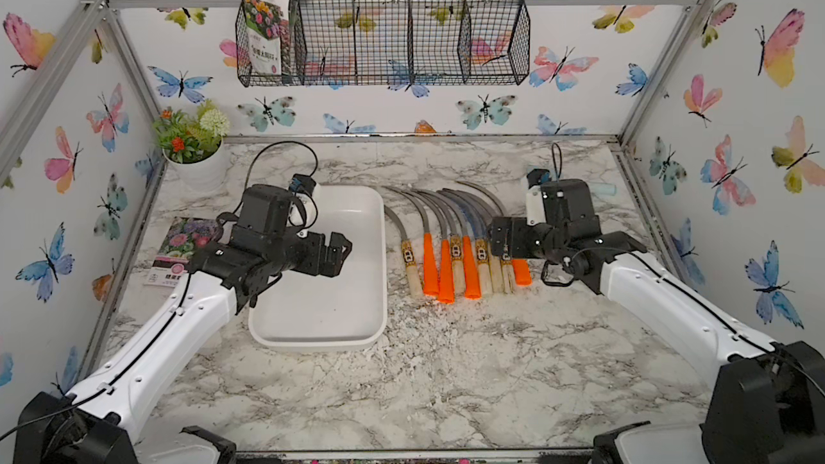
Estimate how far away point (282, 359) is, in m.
0.884
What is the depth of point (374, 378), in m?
0.862
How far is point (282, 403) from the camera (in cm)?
83.3
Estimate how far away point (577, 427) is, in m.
0.810
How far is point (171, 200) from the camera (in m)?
1.114
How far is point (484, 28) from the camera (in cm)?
99.2
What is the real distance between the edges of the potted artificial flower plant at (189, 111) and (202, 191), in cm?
18.4
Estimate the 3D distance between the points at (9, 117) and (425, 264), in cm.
75.5
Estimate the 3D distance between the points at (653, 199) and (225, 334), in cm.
102.1
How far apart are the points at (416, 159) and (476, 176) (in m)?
0.152
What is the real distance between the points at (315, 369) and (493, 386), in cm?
31.8
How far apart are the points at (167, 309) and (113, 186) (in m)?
0.659
